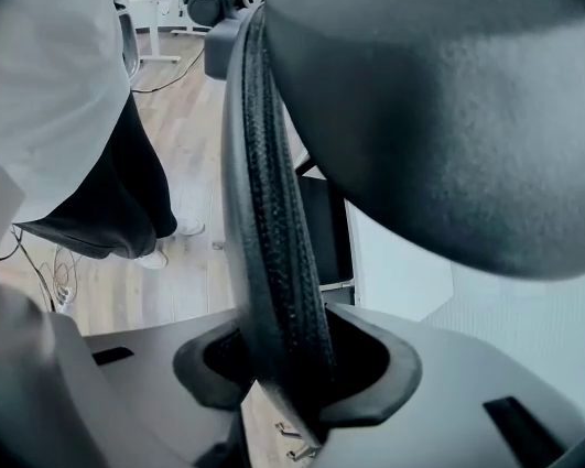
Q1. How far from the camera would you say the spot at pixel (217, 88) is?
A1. Depth: 1101 mm.

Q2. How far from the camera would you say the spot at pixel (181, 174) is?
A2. Depth: 929 mm.

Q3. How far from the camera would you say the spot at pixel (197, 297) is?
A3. Depth: 846 mm.

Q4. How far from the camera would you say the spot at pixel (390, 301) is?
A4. Depth: 403 mm.

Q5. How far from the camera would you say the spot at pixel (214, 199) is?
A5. Depth: 990 mm.

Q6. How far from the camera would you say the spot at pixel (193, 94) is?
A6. Depth: 1015 mm.

